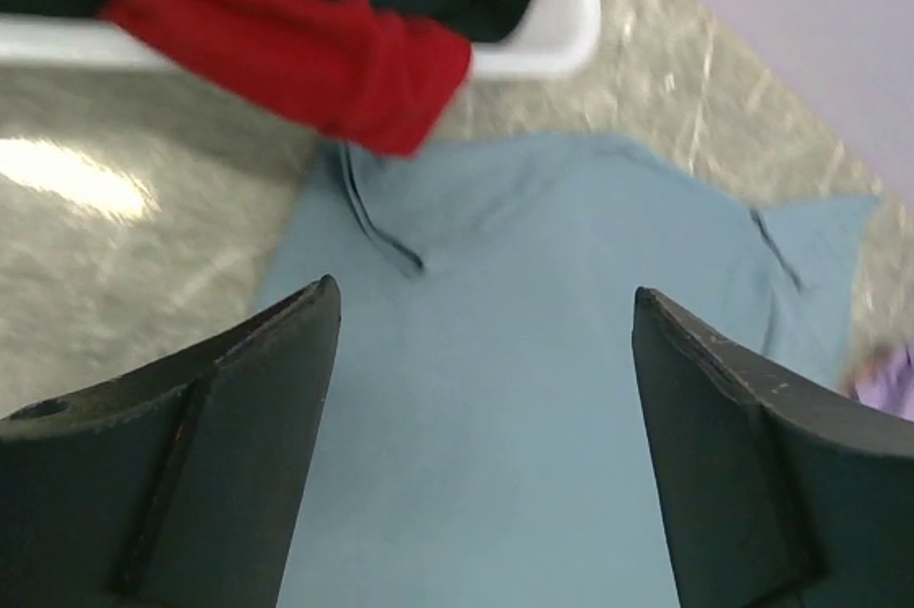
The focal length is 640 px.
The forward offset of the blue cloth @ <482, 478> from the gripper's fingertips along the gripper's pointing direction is 2 inches.
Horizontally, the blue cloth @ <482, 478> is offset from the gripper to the left.
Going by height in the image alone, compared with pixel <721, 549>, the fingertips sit higher.
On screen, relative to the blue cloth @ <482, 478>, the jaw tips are higher.
